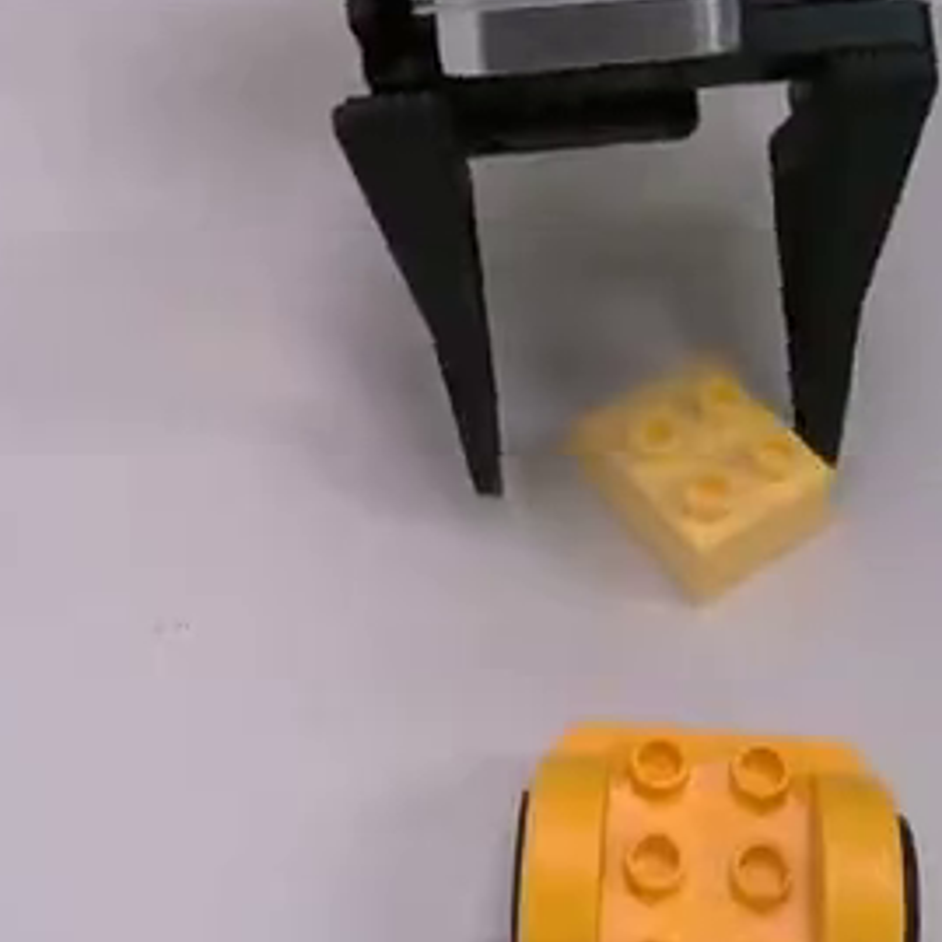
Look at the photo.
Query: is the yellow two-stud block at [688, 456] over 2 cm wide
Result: Yes
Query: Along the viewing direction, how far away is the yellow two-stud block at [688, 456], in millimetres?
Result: 265 mm
